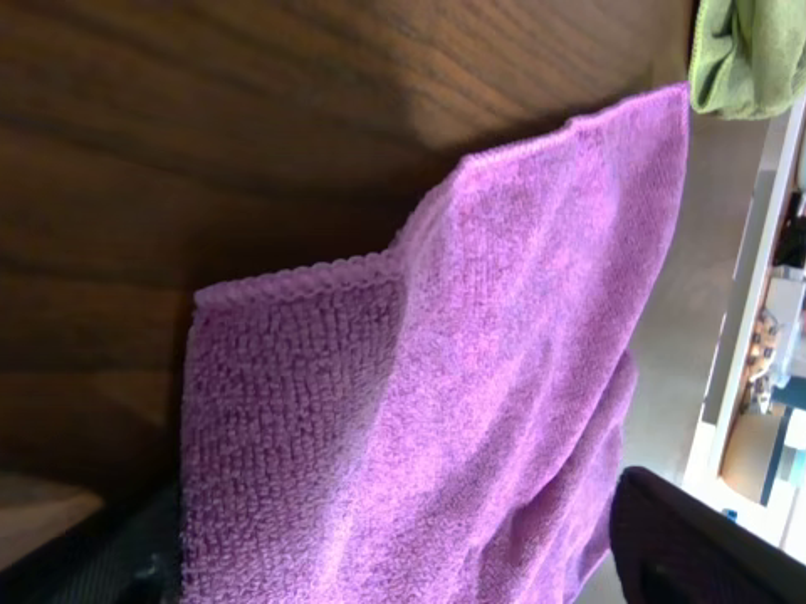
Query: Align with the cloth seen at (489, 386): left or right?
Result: Right.
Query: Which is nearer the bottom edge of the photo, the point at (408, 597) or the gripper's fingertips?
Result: The point at (408, 597).
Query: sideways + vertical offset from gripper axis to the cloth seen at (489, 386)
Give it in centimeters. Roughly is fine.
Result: Right: 3cm and down: 3cm.
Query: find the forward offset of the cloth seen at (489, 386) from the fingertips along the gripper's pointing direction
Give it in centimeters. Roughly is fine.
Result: Around 7cm.
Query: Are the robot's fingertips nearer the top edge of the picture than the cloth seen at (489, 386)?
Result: No.
